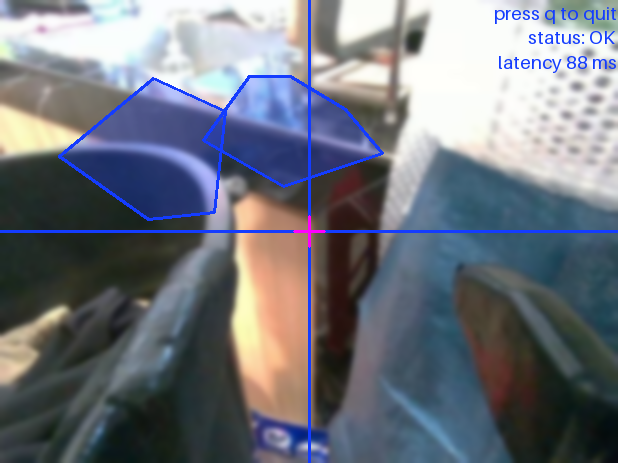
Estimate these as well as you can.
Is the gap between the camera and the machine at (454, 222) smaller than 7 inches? No
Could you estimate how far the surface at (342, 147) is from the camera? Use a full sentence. The estimated depth of the surface at (342, 147) from the camera is 16.0 inches.
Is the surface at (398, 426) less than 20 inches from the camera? Yes
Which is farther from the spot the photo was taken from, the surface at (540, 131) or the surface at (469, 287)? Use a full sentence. Of the surface at (540, 131) and the surface at (469, 287), the more distant from the viewpoint is the surface at (540, 131).
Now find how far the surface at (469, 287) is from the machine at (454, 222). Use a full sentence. From the machine at (454, 222) to the surface at (469, 287) it is 6.5 inches.
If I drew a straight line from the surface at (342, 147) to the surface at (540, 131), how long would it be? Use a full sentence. A string stretched from the surface at (342, 147) to the surface at (540, 131) would measure 9.6 inches.
